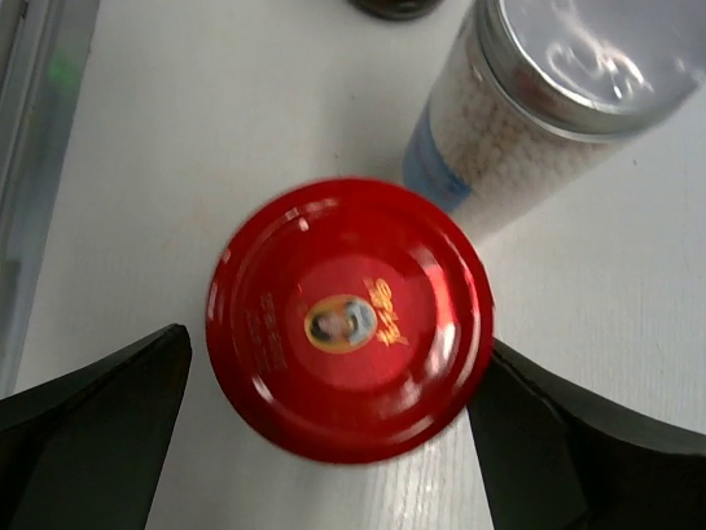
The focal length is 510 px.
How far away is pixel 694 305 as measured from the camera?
0.263 metres

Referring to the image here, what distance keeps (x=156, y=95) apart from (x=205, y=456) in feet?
0.591

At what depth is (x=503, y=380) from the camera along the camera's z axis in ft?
0.366

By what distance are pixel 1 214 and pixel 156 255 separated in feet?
0.264

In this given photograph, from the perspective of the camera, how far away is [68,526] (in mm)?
83

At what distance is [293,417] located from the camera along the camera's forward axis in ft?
0.348

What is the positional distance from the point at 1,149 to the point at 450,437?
0.868ft

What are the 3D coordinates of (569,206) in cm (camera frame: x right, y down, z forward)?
(11.3, -3.0, 26.7)

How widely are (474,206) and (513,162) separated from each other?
4.1 centimetres

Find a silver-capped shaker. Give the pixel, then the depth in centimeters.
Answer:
(578, 80), 11.2 centimeters

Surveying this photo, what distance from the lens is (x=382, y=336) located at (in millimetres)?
111

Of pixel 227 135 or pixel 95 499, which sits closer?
pixel 95 499

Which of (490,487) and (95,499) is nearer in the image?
(95,499)

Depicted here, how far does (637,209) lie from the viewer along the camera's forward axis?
0.271 meters

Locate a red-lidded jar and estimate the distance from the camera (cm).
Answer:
(349,319), 11.1 cm

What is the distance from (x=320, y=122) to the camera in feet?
0.865

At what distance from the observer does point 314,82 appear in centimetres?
26.8

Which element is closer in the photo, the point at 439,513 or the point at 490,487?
the point at 490,487

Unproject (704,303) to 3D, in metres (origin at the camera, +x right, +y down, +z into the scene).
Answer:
(0.183, 0.020, 0.264)
